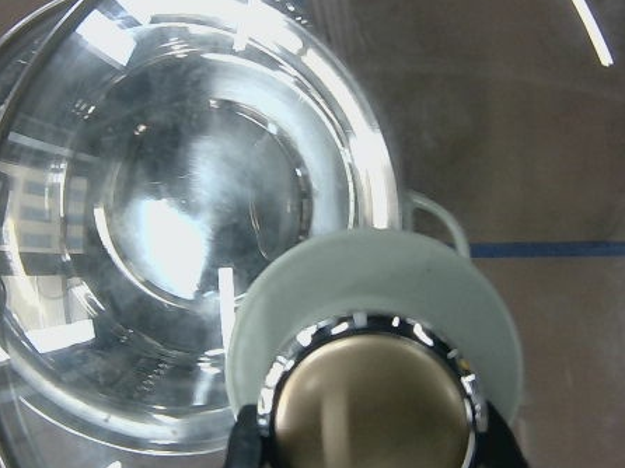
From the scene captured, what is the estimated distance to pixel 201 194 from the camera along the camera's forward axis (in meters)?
0.266

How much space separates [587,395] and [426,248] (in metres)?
0.347

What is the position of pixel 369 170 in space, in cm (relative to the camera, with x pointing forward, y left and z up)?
(27.1, -2.4, 2.7)

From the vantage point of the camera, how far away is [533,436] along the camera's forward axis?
451 millimetres

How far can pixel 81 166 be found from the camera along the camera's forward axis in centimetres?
22.2

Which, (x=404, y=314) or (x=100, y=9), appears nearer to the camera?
(x=404, y=314)

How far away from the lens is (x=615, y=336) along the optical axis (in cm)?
43.4

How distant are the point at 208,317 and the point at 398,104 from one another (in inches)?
8.61

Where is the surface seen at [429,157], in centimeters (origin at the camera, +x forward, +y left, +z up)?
(42.9, -7.8, 5.1)

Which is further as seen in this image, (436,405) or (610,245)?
(610,245)

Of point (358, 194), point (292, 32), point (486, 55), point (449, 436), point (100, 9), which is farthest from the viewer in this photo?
point (486, 55)

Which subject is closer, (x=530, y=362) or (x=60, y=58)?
(x=60, y=58)

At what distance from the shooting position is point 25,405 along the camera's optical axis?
208 mm

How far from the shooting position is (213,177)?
0.266 m

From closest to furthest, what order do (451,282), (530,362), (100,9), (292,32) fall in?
(451,282) < (100,9) < (292,32) < (530,362)

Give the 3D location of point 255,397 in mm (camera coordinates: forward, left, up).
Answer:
(155, 13, -38)

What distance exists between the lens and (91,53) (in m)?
0.197

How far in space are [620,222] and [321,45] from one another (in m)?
0.274

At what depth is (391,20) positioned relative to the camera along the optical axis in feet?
1.343

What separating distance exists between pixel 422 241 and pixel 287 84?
12.3 cm

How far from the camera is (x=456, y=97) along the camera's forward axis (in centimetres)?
42.1

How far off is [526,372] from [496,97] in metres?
0.187
